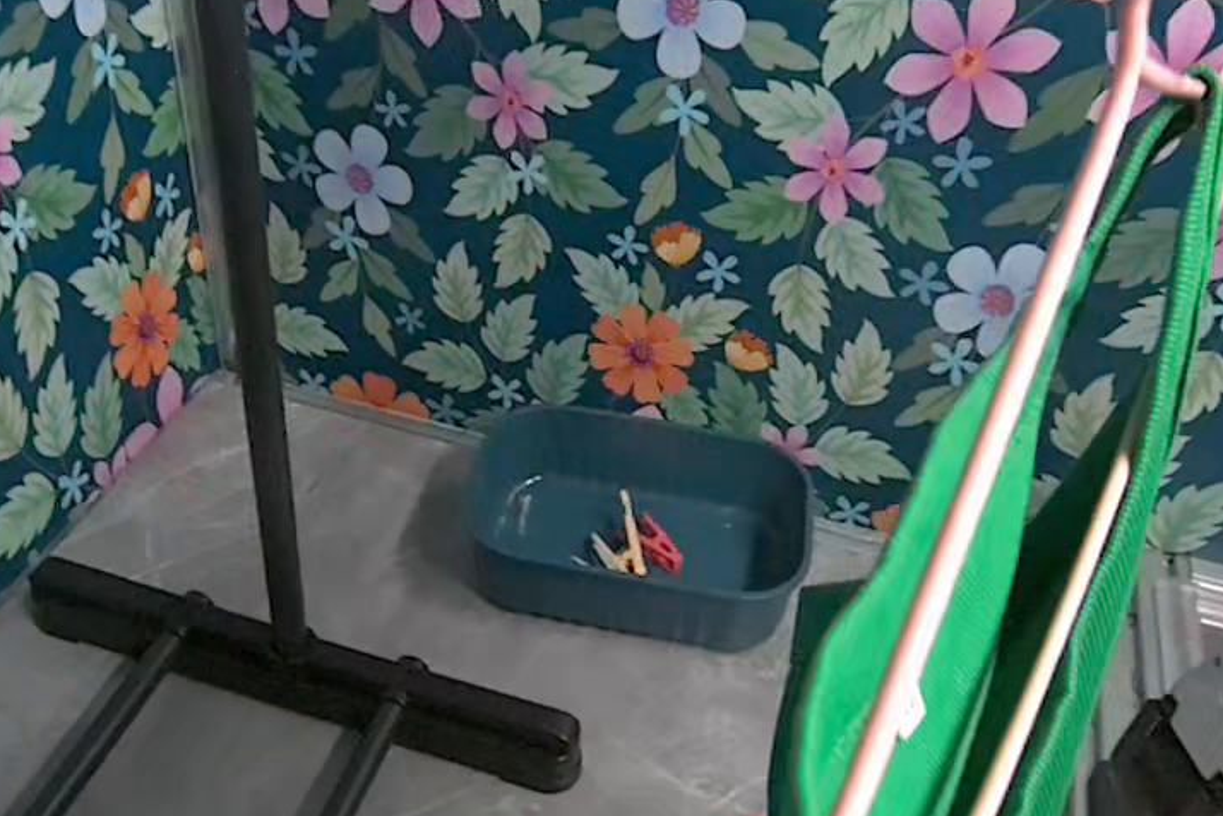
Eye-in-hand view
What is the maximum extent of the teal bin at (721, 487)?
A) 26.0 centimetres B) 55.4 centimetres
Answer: A)
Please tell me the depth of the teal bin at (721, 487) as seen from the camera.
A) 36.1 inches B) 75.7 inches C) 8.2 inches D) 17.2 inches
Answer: A)
